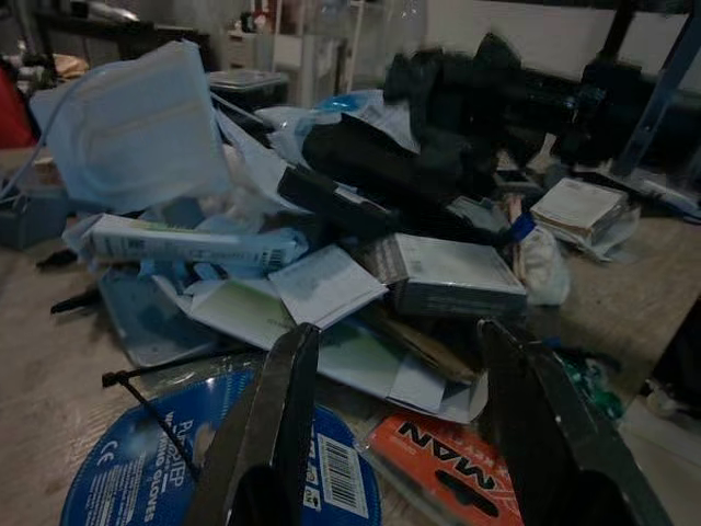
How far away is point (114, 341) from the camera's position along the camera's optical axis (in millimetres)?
277

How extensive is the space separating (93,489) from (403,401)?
0.488 ft

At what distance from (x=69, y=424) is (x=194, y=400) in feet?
0.202

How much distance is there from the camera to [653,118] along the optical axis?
254 millimetres

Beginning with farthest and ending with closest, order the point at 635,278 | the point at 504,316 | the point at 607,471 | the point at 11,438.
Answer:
the point at 635,278 > the point at 504,316 > the point at 11,438 > the point at 607,471

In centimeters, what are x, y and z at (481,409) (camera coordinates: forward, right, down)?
(25.0, 7.1, 8.3)

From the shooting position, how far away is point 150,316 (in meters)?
0.284

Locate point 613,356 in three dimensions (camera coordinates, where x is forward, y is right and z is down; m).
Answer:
(0.328, 0.192, 0.070)

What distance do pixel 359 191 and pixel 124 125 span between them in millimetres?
191

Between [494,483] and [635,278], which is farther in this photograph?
[635,278]

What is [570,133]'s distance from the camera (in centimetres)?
27.3

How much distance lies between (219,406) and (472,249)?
7.82 inches

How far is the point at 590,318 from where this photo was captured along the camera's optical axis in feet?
1.219

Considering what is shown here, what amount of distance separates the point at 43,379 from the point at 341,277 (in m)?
0.179

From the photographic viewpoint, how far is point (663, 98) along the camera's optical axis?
24.8cm

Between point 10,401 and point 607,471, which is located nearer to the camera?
point 607,471

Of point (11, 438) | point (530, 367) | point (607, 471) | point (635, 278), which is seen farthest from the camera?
point (635, 278)

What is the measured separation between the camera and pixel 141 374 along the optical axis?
0.810ft

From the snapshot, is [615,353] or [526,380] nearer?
[526,380]

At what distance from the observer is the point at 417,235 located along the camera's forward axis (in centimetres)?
33.9

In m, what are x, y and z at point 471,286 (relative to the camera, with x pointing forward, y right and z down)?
(0.277, 0.073, 0.015)

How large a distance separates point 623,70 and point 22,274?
430 mm

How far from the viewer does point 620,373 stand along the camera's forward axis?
313mm
